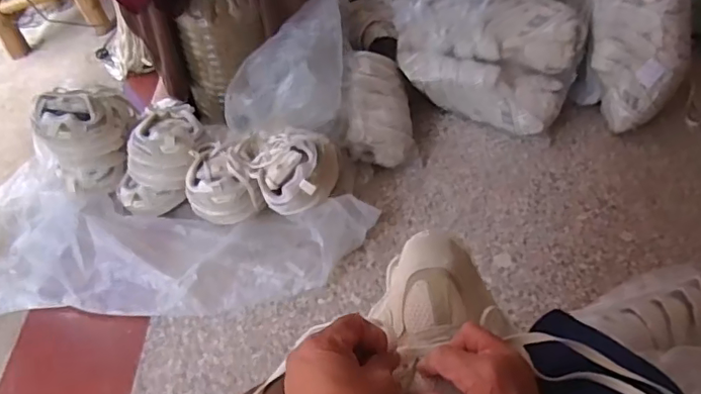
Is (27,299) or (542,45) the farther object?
(542,45)

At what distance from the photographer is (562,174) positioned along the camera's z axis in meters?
1.169

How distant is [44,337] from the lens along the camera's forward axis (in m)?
0.967

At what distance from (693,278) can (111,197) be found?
1.001 m

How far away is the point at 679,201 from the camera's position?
110.5 cm

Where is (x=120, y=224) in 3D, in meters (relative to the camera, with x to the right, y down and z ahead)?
(-0.425, 0.051, 1.065)

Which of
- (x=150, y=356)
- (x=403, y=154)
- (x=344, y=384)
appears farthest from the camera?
(x=403, y=154)

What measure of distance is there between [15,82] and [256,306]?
3.269 ft

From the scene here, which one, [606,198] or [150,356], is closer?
[150,356]

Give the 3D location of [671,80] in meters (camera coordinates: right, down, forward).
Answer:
(0.672, -0.245, 1.154)

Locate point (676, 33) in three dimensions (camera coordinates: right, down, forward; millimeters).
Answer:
(657, -330, 1111)

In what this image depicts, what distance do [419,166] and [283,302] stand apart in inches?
16.34

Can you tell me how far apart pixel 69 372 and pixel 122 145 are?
40.1cm

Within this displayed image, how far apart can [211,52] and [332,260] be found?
0.472 m

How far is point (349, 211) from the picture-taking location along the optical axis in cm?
105.1

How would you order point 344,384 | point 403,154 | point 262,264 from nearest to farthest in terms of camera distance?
point 344,384 → point 262,264 → point 403,154

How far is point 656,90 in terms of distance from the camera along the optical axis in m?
1.156

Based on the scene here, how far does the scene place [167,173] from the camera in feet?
3.492

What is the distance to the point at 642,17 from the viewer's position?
1102 mm

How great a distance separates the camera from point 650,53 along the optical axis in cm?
112.8

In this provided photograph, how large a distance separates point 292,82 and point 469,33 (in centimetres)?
41.7

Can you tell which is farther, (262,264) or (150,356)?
(262,264)

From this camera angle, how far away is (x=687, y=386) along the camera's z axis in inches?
24.71
